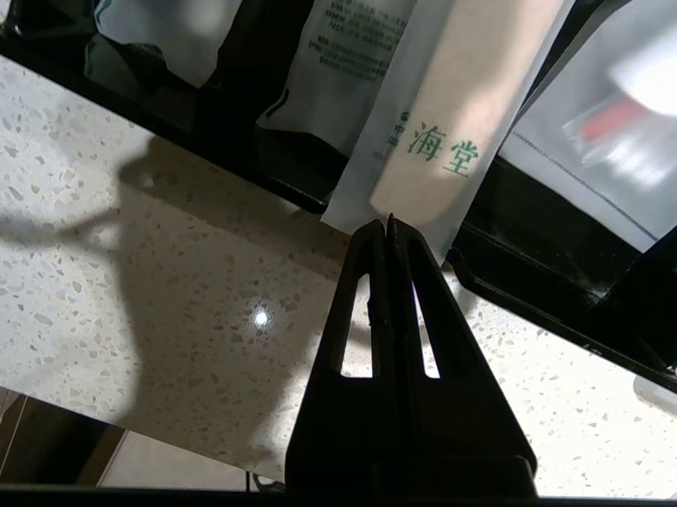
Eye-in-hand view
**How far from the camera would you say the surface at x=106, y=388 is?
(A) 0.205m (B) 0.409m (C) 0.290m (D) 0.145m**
A

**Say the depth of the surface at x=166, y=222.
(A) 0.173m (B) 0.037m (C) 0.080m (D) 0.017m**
A

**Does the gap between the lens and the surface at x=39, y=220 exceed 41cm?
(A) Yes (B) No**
B

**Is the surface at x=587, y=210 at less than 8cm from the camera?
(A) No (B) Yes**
A

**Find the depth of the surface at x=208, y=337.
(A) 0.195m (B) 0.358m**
A

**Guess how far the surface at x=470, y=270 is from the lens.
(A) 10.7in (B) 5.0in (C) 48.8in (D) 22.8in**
B

